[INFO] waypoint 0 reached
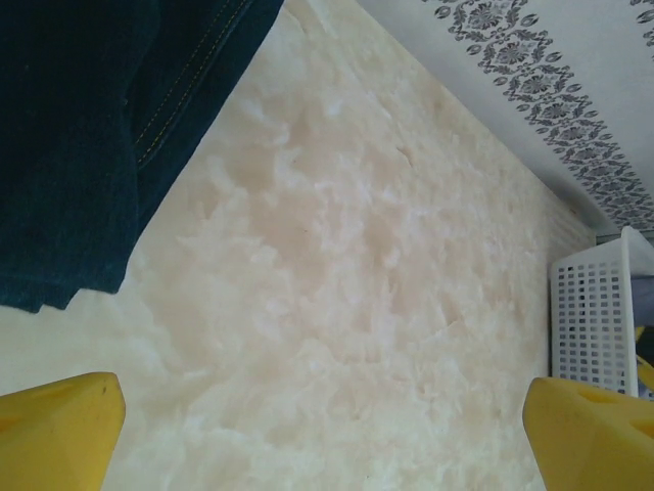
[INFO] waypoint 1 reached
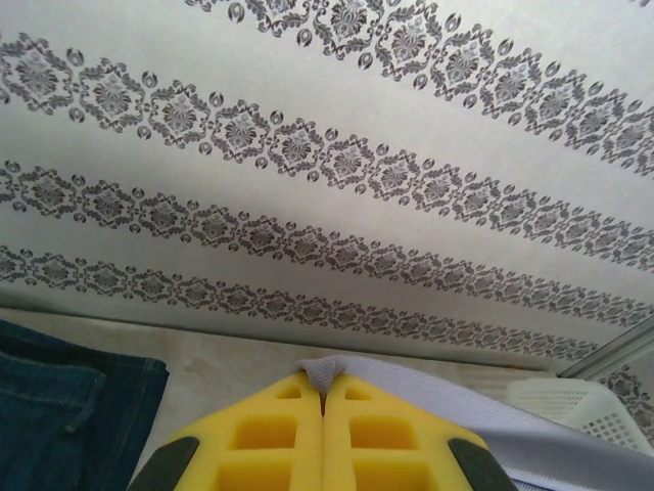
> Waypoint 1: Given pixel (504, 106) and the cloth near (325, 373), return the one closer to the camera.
the cloth near (325, 373)
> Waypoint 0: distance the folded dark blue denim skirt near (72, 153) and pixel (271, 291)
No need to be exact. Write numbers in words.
one hundred sixty-one millimetres
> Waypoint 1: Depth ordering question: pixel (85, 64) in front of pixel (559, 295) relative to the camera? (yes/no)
yes
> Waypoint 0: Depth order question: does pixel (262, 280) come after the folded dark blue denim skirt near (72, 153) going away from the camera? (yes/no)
yes
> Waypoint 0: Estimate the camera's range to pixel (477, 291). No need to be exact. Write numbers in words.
four hundred fifty-two millimetres
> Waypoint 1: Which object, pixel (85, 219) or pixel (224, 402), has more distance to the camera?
pixel (224, 402)
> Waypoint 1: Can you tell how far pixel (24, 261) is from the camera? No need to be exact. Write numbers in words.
four hundred ninety-eight millimetres
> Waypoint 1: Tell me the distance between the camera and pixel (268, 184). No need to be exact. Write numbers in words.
four hundred fifty-three millimetres
